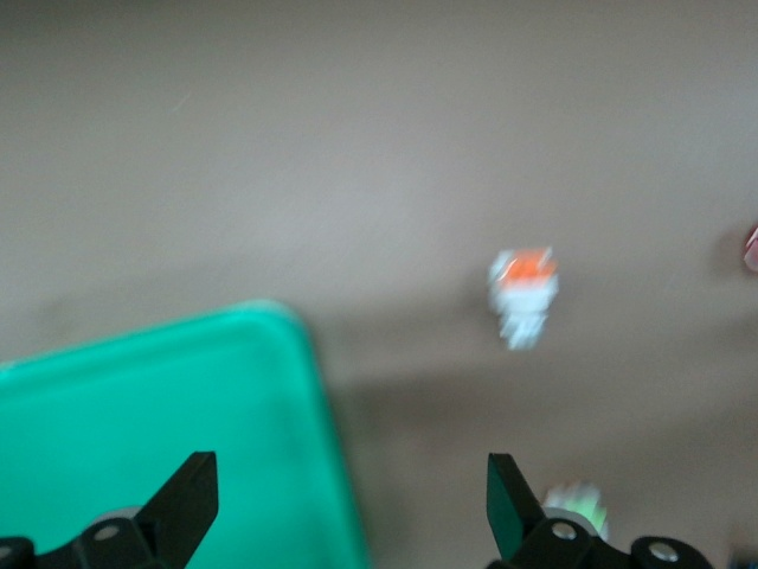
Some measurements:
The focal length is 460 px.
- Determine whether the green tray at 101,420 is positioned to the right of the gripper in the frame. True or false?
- False
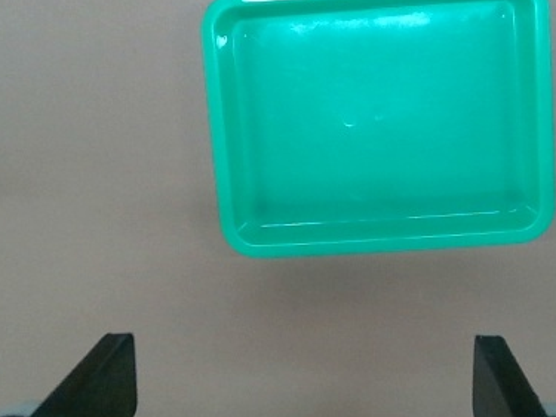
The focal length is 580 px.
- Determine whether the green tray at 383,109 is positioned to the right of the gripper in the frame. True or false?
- True
